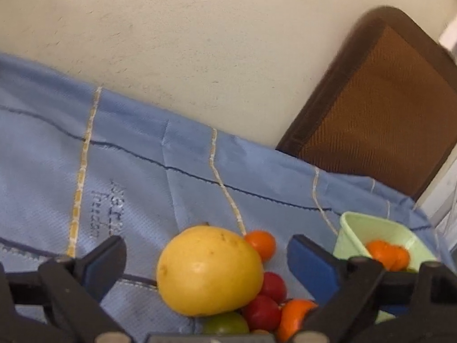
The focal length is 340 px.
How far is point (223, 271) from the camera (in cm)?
18.0
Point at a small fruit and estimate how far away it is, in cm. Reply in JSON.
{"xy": [262, 238], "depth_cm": 27.6}
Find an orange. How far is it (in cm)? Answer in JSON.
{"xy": [294, 309], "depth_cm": 20.8}
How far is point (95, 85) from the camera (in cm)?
37.4
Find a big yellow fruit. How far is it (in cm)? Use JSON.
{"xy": [209, 271], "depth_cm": 17.8}
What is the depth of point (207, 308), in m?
0.179
